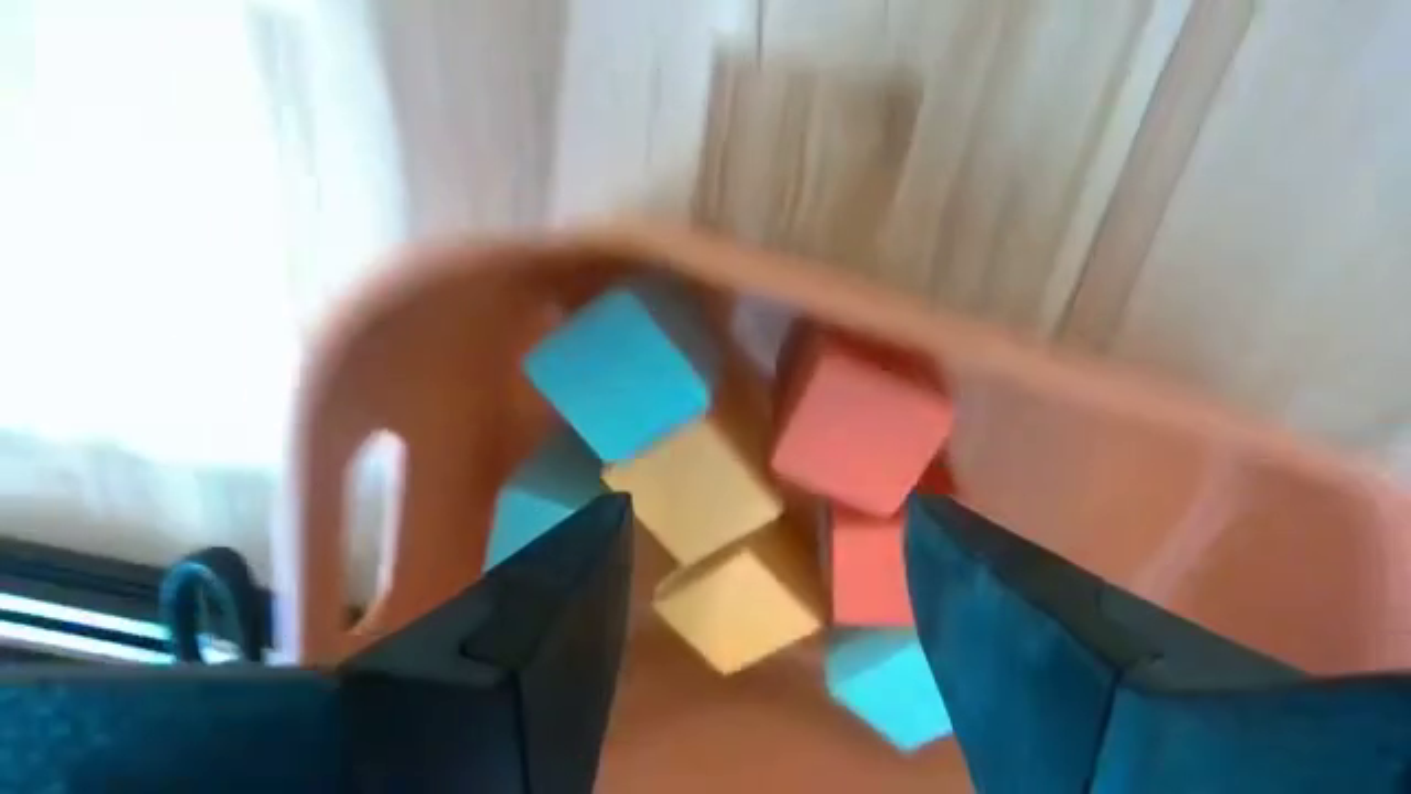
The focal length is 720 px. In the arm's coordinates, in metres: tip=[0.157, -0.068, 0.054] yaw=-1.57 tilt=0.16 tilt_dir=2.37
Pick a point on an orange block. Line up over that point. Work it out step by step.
Orange block: at (865, 411)
Going straight down, the gripper lands at: (784, 387)
Gap right in the picture ≈ 0.017 m
Gap up in the picture ≈ -0.001 m
Picture right, in the arm's axes = (cos(yaw), sin(yaw)) = (cos(-1.57), sin(-1.57)) = (0.001, -1.000)
Picture up, in the arm's axes = (-sin(yaw), cos(yaw)) = (1.000, 0.001)
Move = gap right × picture right + gap up × picture up = 0.017 × (0.001, -1.000) + (-0.001) × (1.000, 0.001) = (-0.001, -0.017) m
New position = tip + move = (0.157, -0.068) + (-0.001, -0.017) = (0.156, -0.085) m
Length of the move = √((-0.001)² + (-0.017)²) = 0.017 m
Lined up before moving (within 0.02 m)? 0.017 < 0.02, so yes
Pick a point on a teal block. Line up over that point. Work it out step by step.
Teal block: at (885, 691)
Going straight down, the gripper lands at: (784, 387)
Gap right in the picture ≈ 0.029 m
Gap up in the picture ≈ -0.080 m
Picture right, in the arm's axes = (cos(yaw), sin(yaw)) = (cos(-1.57), sin(-1.57)) = (0.001, -1.000)
Picture up, in the arm's axes = (-sin(yaw), cos(yaw)) = (1.000, 0.001)
Move = gap right × picture right + gap up × picture up = 0.029 × (0.001, -1.000) + (-0.080) × (1.000, 0.001) = (-0.080, -0.029) m
New position = tip + move = (0.157, -0.068) + (-0.080, -0.029) = (0.077, -0.097) m
Length of the move = √((-0.080)² + (-0.029)²) = 0.085 m
Lined up before moving (within 0.02 m)? 0.085 ≥ 0.02, so no
